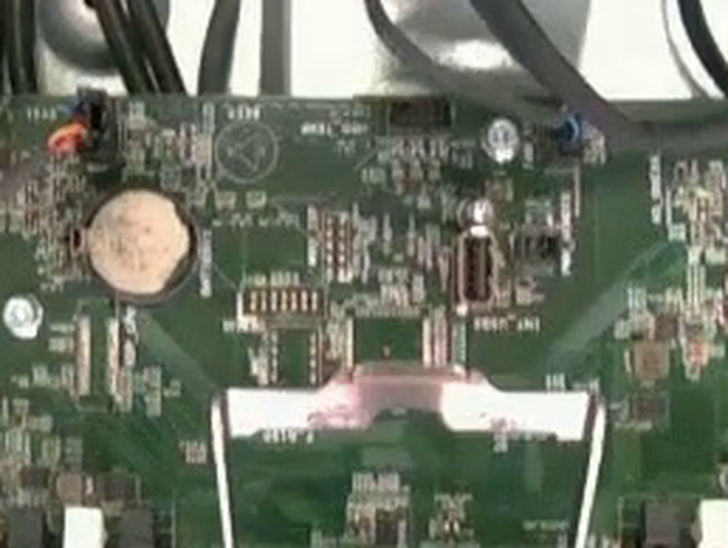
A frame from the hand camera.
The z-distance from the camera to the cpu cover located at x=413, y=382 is 21 centimetres.
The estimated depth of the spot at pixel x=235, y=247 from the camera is 22 centimetres.
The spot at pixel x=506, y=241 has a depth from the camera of 22 centimetres.
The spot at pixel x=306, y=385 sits 22 centimetres from the camera.
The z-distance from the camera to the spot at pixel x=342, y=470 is 22 centimetres.
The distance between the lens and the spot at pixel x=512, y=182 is 22 centimetres.
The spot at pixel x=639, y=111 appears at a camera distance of 22 centimetres.
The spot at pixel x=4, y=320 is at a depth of 22 centimetres.
